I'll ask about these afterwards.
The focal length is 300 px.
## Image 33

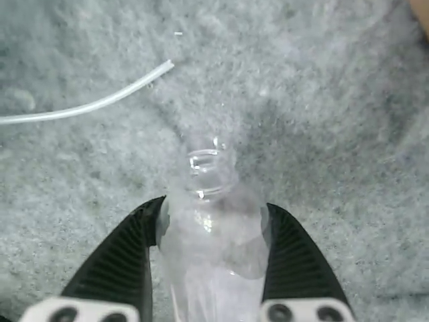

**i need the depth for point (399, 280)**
It's 17.5 cm away.

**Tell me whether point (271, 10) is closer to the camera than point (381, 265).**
Yes

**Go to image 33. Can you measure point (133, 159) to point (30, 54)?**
Somewhere around 5.9 cm.

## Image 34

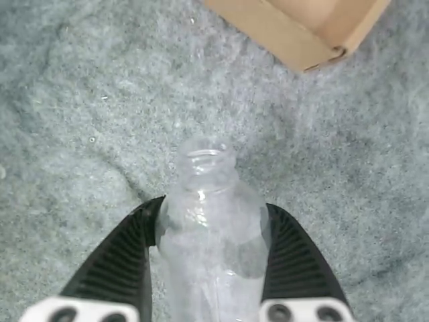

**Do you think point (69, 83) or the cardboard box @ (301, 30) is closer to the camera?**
The cardboard box @ (301, 30) is the nearer one.

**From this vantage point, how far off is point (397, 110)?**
It's about 17.4 cm away.

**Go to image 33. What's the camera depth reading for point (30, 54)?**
12.3 cm or so.

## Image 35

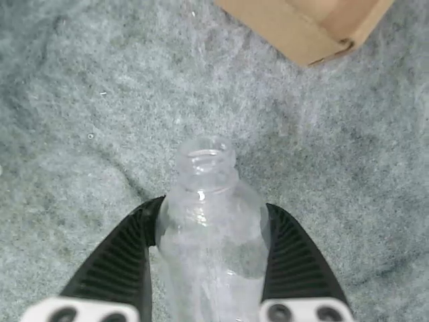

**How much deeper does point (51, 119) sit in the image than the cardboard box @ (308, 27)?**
Roughly 4.7 cm farther from the camera.

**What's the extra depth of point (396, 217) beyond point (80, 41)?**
About 2.6 cm.

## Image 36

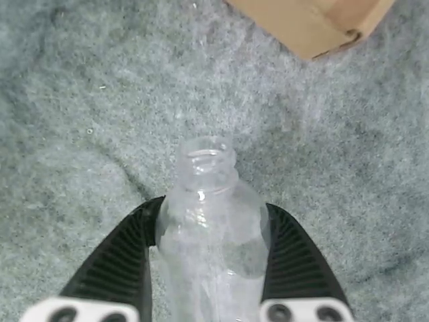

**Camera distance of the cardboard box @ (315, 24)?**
About 11.3 cm.

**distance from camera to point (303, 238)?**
Its depth is about 10.5 cm.

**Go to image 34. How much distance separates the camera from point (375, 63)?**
Estimated at 16.9 cm.

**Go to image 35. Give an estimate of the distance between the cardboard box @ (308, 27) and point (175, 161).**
About 9.4 cm, straight-line.

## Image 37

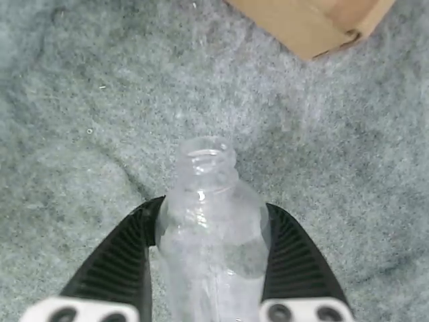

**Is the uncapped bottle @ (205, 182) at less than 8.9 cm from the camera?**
No

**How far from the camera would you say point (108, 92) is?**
15.7 cm from the camera.

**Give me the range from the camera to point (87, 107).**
Looks like 15.8 cm.

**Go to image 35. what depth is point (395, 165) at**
Looks like 17.5 cm.

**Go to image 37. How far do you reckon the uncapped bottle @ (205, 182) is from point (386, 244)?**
Just about 13.0 cm.

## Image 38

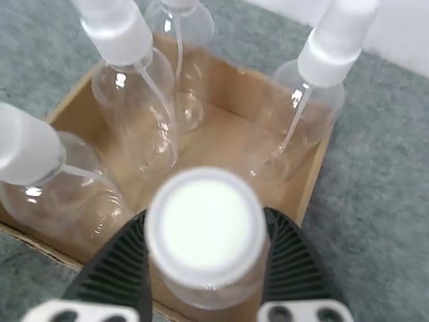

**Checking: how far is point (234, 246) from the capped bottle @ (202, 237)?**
1.1 cm or so.

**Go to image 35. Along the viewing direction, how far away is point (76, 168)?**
I'd estimate 16.6 cm.

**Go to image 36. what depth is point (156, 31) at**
I'd estimate 15.2 cm.

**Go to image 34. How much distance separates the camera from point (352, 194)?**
I'd say 18.1 cm.

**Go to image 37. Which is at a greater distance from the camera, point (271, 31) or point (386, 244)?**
Farther: point (386, 244)

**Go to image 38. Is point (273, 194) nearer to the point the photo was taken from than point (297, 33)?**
Yes

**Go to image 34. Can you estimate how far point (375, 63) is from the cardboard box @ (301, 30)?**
7.7 cm or so.

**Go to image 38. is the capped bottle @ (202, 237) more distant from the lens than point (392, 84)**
No

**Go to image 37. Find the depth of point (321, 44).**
It's 12.6 cm away.

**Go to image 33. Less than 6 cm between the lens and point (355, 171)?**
No

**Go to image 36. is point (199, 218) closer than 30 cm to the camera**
Yes

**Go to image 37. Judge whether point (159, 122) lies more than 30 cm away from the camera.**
No

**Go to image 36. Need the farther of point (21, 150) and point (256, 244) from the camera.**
Point (21, 150) is further away.

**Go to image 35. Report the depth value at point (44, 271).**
Its depth is about 17.7 cm.

